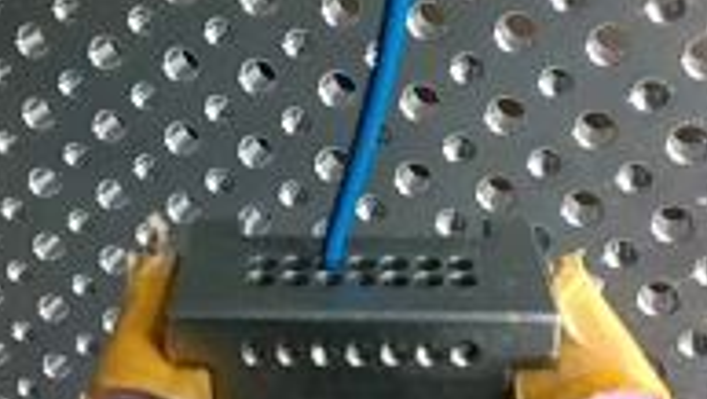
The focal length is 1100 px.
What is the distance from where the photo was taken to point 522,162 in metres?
0.255

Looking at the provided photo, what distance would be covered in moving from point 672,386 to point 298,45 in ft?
0.401

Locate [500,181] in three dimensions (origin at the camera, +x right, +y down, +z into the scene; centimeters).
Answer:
(3.5, -0.4, 26.1)

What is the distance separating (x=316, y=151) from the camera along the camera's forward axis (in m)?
0.269

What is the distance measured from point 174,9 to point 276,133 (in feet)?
0.127

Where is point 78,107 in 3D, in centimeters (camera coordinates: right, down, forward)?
(-7.1, -2.4, 28.2)

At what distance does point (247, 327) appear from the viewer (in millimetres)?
118

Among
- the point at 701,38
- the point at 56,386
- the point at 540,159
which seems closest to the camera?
the point at 701,38

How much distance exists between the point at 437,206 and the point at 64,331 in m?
0.120

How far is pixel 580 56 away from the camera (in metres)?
0.240

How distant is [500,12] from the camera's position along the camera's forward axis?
24.1cm

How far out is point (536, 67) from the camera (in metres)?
0.244

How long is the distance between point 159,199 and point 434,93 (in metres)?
0.080

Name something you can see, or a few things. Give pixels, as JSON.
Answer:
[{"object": "grey connector", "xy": [353, 291]}]

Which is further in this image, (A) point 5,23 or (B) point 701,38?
(A) point 5,23

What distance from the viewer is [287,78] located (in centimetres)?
26.2

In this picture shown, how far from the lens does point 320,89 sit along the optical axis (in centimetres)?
26.1

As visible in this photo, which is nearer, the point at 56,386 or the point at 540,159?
the point at 540,159
